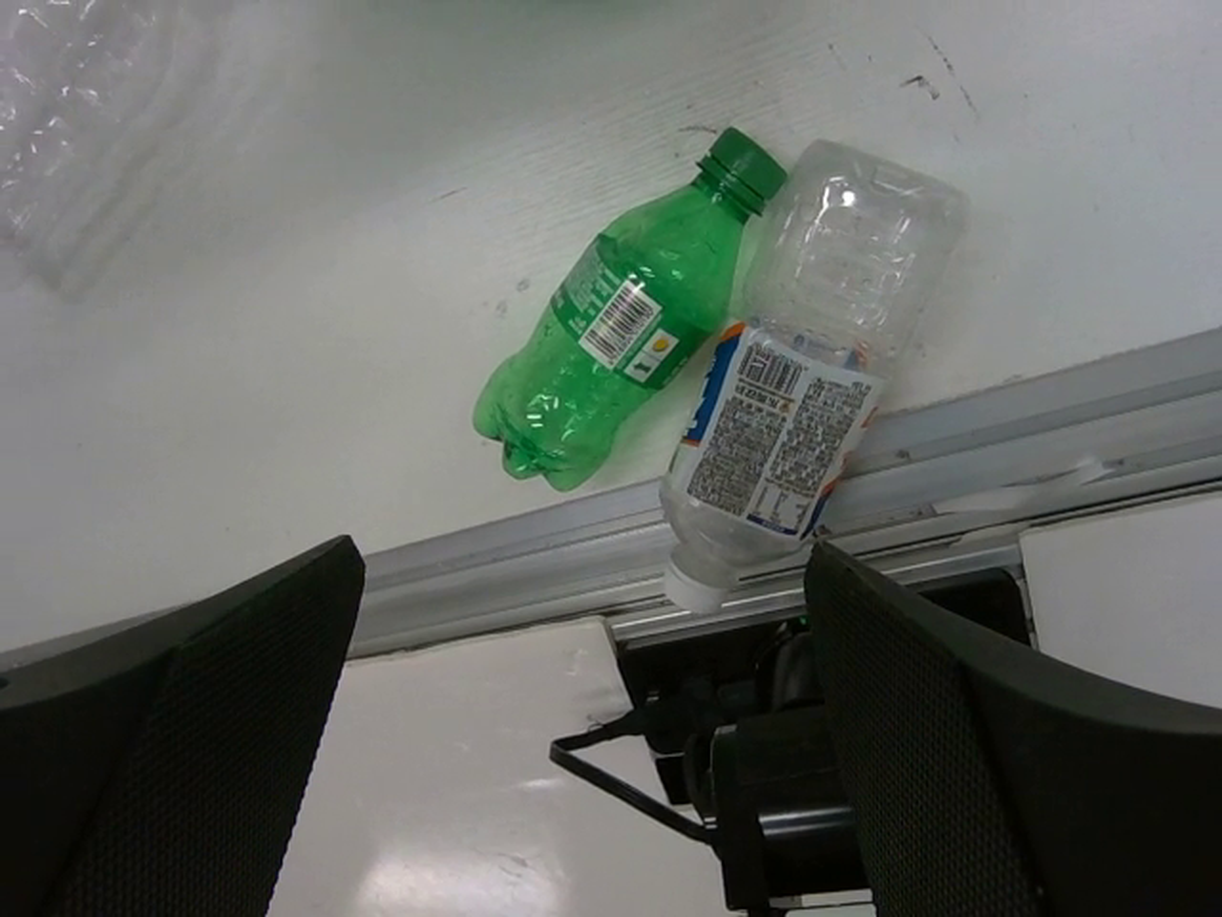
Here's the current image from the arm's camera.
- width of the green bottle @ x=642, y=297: 5.6 cm
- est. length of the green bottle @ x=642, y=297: 15.9 cm
